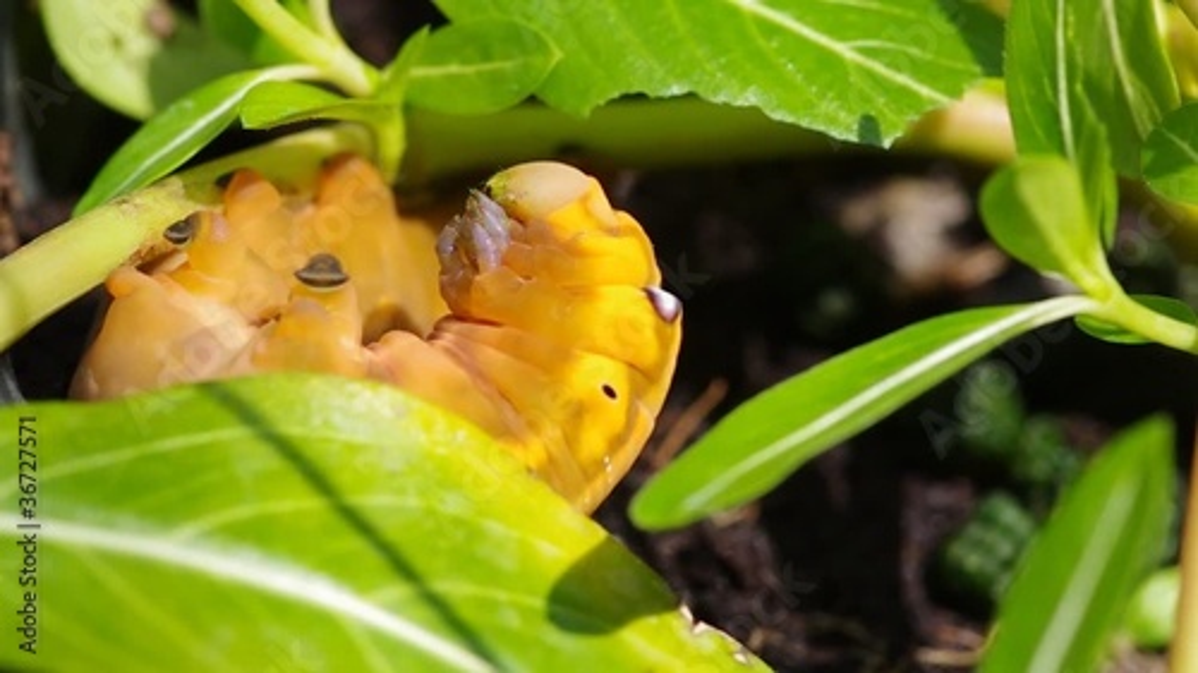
<question>How far away does the green foliage near (827, 408) sit from the point where this was shot?</question>
<answer>20.9 centimetres</answer>
<question>How long is the green foliage near (827, 408) in actual size?</question>
<answer>3.8 centimetres</answer>
